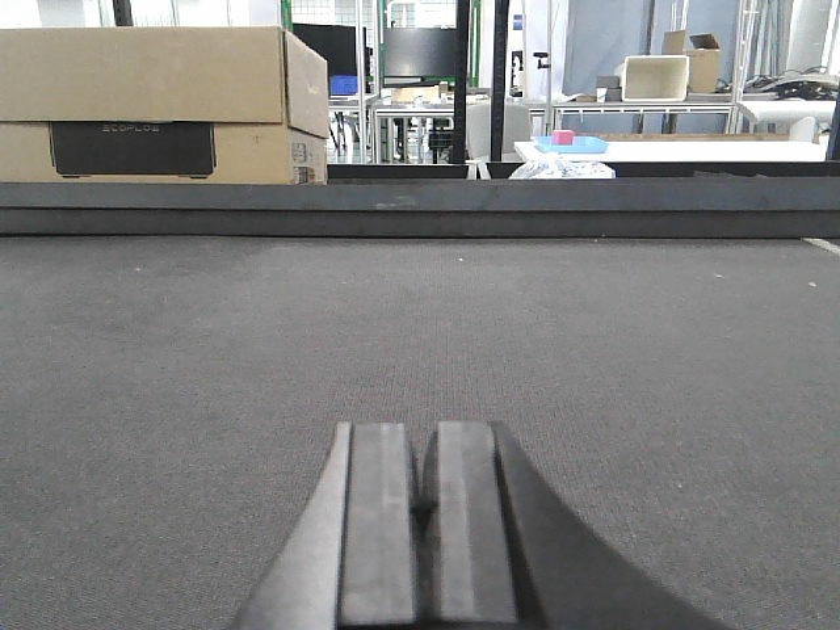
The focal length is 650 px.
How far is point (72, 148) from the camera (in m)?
0.941
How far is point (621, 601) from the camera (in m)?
0.071
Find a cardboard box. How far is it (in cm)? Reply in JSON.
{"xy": [214, 105], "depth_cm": 91.0}
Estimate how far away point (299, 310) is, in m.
0.649
